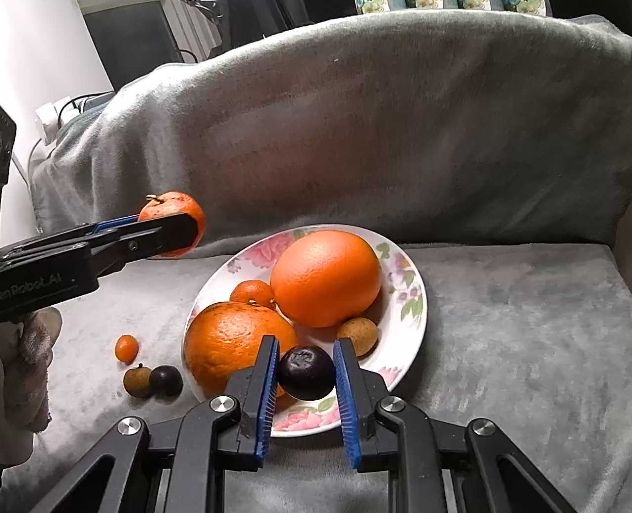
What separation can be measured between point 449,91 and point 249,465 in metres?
0.222

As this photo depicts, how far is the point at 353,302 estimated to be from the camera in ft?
0.618

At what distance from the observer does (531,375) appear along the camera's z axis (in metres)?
0.146

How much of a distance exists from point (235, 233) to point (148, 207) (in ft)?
0.551

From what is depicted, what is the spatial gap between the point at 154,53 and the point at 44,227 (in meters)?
0.689

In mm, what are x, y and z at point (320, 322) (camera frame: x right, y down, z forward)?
(3, 42, 192)

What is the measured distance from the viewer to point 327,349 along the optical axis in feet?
0.665

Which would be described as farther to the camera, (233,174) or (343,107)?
(233,174)

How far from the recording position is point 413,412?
7.3cm

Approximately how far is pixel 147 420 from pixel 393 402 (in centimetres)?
21.3

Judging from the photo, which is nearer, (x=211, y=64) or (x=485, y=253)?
(x=211, y=64)

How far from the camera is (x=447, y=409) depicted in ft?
0.500

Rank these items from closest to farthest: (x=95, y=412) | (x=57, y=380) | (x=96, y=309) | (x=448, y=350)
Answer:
(x=448, y=350)
(x=95, y=412)
(x=57, y=380)
(x=96, y=309)

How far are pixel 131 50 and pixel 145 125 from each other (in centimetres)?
71.4

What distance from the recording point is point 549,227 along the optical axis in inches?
8.10

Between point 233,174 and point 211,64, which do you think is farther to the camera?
point 233,174

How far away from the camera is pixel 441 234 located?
9.85 inches

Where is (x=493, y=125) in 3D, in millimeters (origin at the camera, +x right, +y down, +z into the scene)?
(124, -92, 173)

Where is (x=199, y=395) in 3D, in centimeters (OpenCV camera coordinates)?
(-7.3, 8.6, 16.7)

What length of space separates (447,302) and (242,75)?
0.745ft

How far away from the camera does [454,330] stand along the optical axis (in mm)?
190

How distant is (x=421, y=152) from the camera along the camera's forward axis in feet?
0.677

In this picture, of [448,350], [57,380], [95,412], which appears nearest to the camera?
[448,350]
